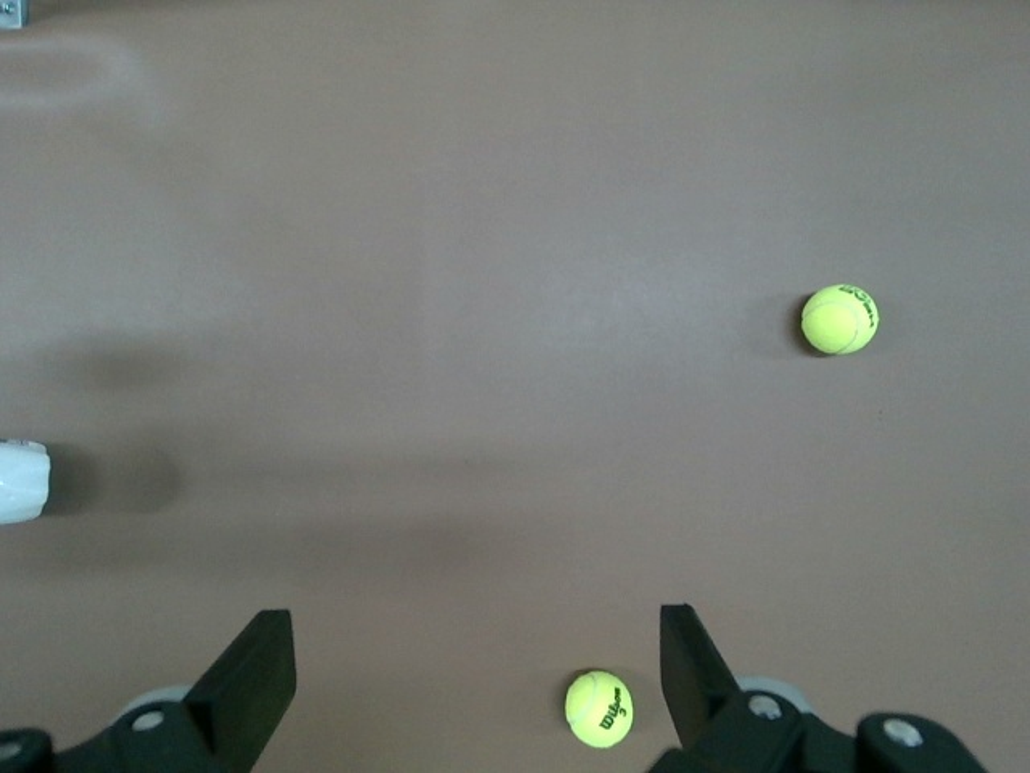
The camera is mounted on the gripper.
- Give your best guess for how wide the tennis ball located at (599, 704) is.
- 6.5 centimeters
